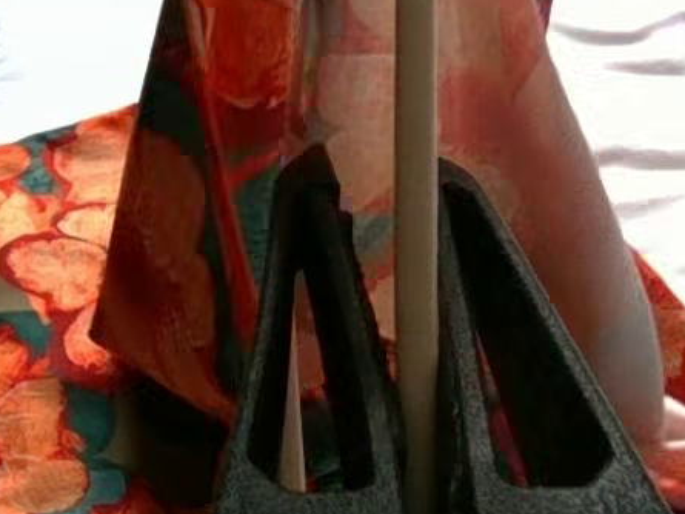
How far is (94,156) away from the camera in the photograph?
0.471m

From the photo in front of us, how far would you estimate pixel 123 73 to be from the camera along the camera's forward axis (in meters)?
0.515

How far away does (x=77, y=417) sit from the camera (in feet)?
1.266

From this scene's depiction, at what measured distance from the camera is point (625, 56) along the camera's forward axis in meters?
0.508

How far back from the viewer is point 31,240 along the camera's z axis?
43.5cm

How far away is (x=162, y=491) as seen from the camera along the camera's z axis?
1.243 ft

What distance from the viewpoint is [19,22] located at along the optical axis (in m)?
0.556

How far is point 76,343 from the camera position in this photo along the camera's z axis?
0.403 meters

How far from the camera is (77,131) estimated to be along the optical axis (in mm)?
482
